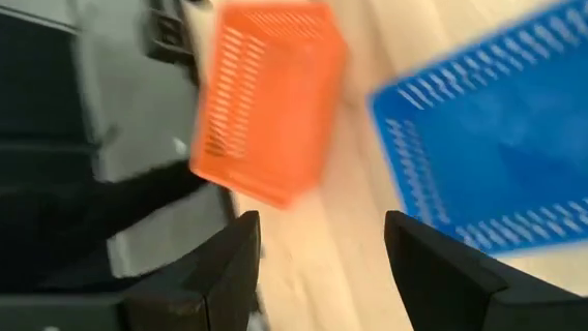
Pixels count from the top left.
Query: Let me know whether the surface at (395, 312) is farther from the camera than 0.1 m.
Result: yes
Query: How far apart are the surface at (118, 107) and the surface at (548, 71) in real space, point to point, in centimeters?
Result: 206.8 cm
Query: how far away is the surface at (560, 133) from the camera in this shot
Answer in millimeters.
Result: 205 mm
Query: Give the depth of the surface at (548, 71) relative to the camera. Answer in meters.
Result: 0.208 m
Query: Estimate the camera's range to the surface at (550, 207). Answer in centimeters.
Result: 20.9 cm
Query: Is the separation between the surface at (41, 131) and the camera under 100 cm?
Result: no
